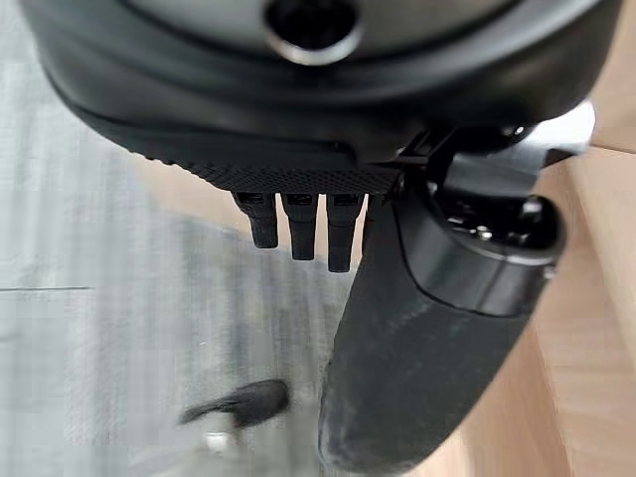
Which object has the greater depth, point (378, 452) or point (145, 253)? Point (145, 253).
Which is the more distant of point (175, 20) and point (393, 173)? Point (393, 173).
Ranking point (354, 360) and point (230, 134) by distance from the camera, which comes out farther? Point (354, 360).
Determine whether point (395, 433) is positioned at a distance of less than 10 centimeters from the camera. Yep.
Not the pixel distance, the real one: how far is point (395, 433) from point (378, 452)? 1.1 centimeters.
